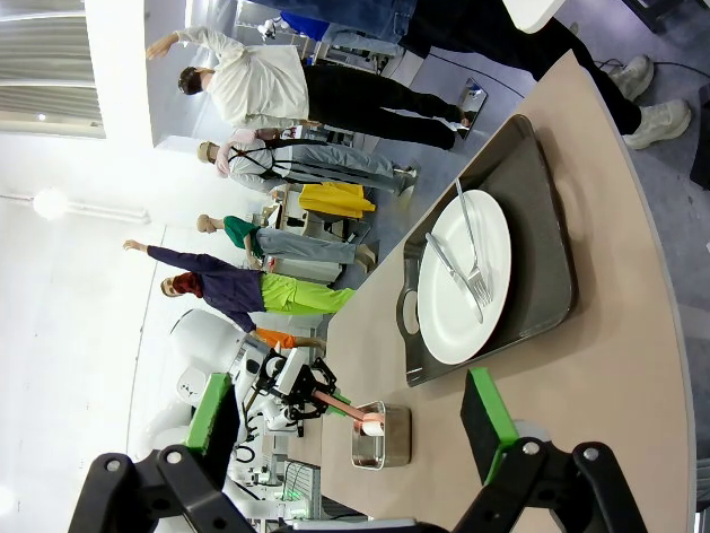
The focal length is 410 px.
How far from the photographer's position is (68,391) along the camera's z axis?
3.775 meters

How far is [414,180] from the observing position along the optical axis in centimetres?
292.4

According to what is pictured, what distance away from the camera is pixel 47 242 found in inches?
168.90

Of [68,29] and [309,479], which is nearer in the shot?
[309,479]

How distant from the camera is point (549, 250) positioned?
1.431 feet

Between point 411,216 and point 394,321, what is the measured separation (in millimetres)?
2114

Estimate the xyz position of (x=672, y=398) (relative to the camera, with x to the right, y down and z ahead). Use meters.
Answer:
(0.258, 0.106, 0.249)

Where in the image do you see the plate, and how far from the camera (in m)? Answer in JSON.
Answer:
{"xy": [458, 312], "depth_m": 0.594}

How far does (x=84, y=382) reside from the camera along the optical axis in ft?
12.836

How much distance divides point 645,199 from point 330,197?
3.288m

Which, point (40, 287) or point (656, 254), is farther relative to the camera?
point (40, 287)

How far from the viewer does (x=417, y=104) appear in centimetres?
202.7

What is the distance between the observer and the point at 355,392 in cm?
102.3

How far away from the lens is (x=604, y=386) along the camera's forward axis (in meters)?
0.326

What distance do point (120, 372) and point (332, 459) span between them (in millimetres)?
4155

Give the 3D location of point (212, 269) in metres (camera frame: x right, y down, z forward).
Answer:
(-1.071, 0.019, 2.968)

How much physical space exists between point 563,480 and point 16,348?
18.019 feet

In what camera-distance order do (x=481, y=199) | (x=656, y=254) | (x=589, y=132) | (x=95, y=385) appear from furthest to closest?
(x=95, y=385) → (x=481, y=199) → (x=589, y=132) → (x=656, y=254)
